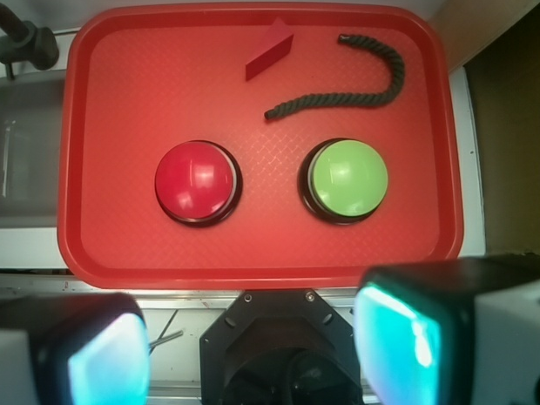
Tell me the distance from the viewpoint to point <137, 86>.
30.1 centimetres
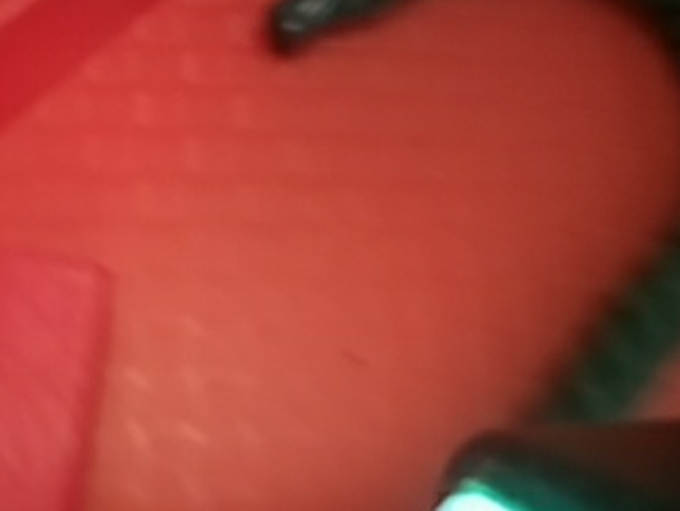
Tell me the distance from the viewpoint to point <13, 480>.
10.6 centimetres
